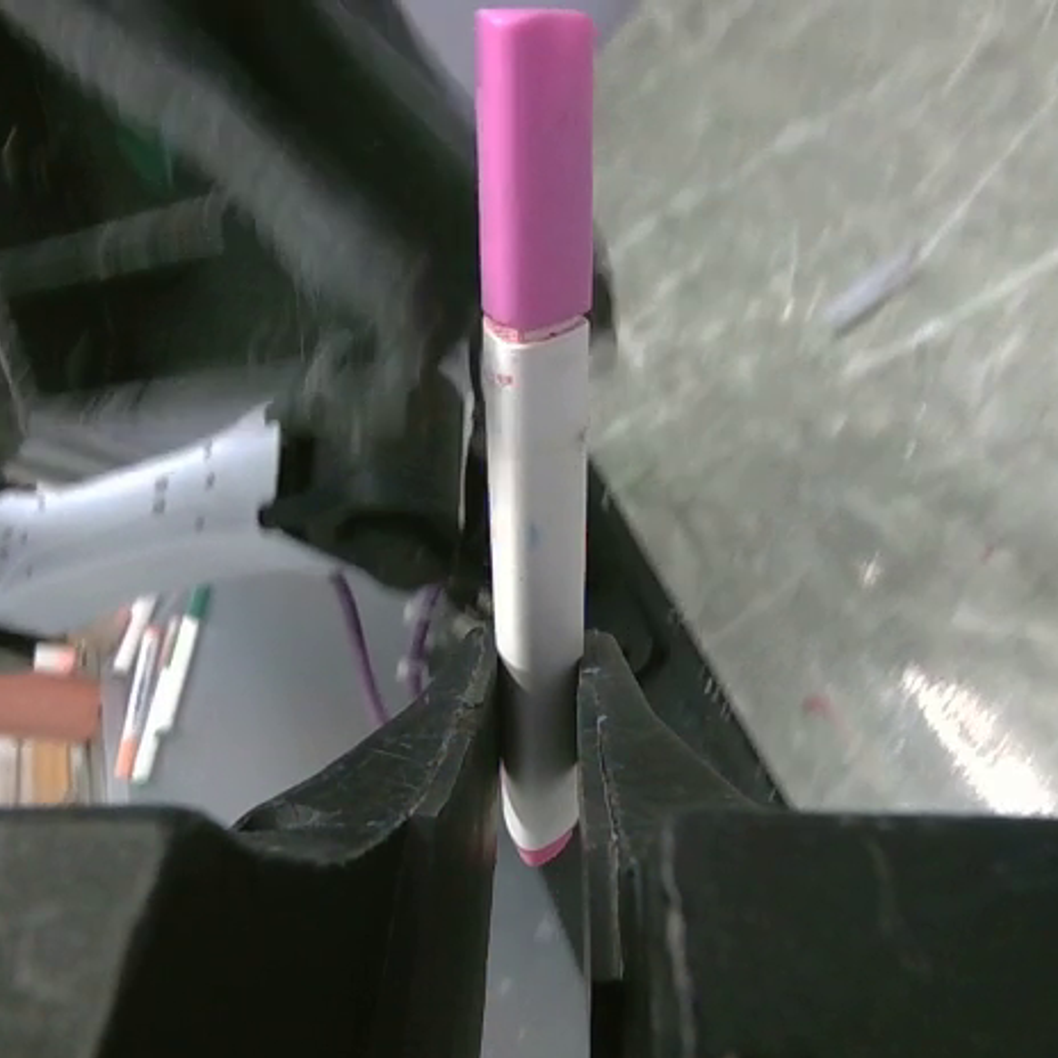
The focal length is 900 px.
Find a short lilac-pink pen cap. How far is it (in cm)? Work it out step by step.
Location: (539, 51)
Edges: (479, 171), (591, 171)
Span in pixels = 591 - 479 = 112 px
Actual span: about 1.1 cm
Distance = focal length * actual span / span in pixels = 900 * 1.1 / 112 = 8.8 cm
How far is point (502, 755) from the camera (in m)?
0.129
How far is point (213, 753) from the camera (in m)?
0.642
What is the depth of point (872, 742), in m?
0.321
